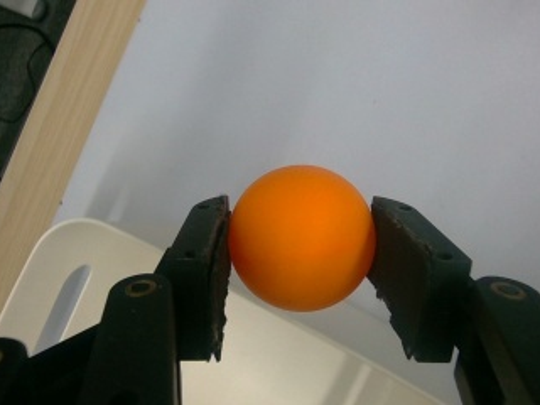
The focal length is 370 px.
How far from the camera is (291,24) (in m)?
0.337

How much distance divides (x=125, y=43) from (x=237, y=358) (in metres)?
0.339

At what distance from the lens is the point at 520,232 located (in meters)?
0.294

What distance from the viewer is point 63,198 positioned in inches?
14.87

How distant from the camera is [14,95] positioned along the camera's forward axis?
1.203 meters

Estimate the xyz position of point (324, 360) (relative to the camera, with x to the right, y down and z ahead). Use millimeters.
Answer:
(47, 136, 315)

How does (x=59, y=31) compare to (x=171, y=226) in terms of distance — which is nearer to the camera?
(x=171, y=226)

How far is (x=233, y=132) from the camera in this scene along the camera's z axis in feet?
1.128

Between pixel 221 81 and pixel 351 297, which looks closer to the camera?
pixel 351 297

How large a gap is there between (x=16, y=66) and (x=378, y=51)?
1333 millimetres

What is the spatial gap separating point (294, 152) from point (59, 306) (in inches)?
8.85

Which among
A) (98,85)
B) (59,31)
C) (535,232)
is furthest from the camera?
(59,31)

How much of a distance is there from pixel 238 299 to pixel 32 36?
4.315 ft

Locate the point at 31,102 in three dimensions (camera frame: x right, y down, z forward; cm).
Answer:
(-78.3, -32.9, 118.9)

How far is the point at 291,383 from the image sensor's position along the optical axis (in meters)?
0.320

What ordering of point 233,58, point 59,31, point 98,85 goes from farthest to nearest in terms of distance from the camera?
point 59,31 > point 98,85 > point 233,58

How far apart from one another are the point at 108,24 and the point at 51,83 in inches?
3.69

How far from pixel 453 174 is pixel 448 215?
3.4cm

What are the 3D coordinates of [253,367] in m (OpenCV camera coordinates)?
(-0.014, 0.148, 0.328)

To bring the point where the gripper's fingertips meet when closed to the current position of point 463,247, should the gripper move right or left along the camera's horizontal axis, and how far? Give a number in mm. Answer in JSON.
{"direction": "right", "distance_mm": 151}

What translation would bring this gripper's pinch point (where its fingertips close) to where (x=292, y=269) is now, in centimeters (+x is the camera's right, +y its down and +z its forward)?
(-0.4, 0.7, -3.6)

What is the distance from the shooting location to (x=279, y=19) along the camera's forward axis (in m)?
0.339

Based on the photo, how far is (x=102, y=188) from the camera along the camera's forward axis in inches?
14.52

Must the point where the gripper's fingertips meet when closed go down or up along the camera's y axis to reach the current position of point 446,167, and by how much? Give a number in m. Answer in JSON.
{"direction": "up", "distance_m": 0.037}

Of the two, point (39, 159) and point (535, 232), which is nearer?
point (535, 232)

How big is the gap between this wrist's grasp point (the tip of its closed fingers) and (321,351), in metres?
0.239

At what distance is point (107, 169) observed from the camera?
0.368 meters
